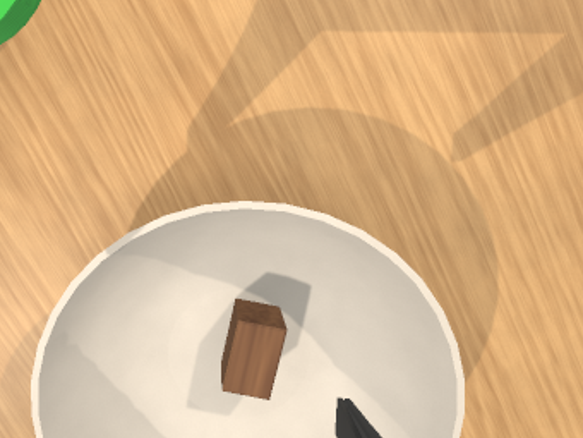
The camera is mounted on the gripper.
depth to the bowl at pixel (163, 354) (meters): 0.250
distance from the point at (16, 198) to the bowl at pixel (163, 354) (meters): 0.109
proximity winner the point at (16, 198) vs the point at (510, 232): point at (16, 198)
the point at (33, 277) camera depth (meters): 0.235
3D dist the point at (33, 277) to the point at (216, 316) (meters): 0.096
